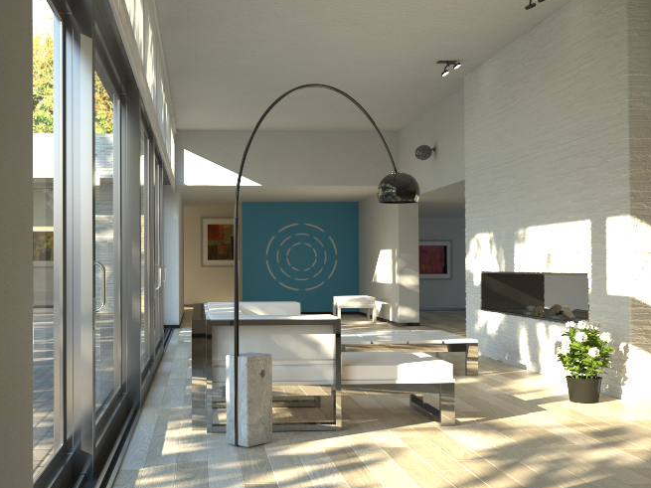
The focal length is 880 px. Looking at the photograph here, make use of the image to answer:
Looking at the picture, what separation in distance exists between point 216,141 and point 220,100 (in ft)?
7.99

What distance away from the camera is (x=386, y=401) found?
20.4 ft

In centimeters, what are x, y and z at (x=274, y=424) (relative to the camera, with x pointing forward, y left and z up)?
(503, 29, -104)

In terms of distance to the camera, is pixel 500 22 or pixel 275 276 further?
pixel 275 276

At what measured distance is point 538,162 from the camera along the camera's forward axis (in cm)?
786

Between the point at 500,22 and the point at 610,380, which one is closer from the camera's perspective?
the point at 610,380

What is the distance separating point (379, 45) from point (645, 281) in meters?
3.53

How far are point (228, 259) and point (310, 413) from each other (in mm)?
15276

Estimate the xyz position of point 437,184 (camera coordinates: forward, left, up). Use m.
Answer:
(11.66, -1.46, 0.78)

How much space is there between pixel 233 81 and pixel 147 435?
5.92m

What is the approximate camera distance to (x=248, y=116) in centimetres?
1236

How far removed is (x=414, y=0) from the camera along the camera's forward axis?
23.3 feet

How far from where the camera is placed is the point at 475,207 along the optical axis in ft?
31.4

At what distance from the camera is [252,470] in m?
4.06

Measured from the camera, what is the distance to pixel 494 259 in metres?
8.98

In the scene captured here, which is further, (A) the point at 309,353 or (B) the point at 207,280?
(B) the point at 207,280

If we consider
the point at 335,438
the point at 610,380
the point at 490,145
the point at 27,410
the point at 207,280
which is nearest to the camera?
the point at 27,410

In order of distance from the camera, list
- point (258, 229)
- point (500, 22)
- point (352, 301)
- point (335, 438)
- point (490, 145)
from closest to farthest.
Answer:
1. point (335, 438)
2. point (500, 22)
3. point (490, 145)
4. point (352, 301)
5. point (258, 229)

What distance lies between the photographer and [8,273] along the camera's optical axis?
1766 millimetres

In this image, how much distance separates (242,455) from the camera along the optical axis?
4.38 m

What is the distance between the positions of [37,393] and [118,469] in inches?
36.3

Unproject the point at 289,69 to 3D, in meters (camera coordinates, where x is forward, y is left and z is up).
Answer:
(9.43, 0.39, 1.87)

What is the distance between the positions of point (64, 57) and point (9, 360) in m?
2.47
